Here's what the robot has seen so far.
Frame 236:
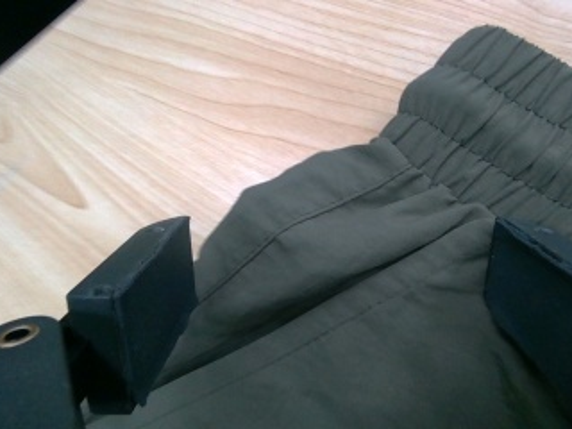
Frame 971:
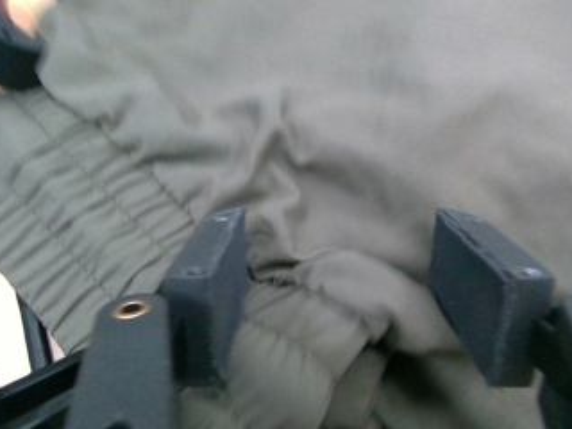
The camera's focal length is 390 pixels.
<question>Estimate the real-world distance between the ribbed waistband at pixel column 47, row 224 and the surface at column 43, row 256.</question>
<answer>11 millimetres</answer>
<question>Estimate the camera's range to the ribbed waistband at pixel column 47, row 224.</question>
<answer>115 millimetres</answer>
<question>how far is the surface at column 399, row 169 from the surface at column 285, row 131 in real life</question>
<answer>41 millimetres</answer>
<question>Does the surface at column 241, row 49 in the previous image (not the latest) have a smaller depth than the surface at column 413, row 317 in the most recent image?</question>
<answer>nope</answer>
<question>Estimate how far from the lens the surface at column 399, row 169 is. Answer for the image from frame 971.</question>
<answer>118 millimetres</answer>
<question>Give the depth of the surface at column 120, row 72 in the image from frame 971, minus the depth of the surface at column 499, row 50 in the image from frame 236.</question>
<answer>44 millimetres</answer>
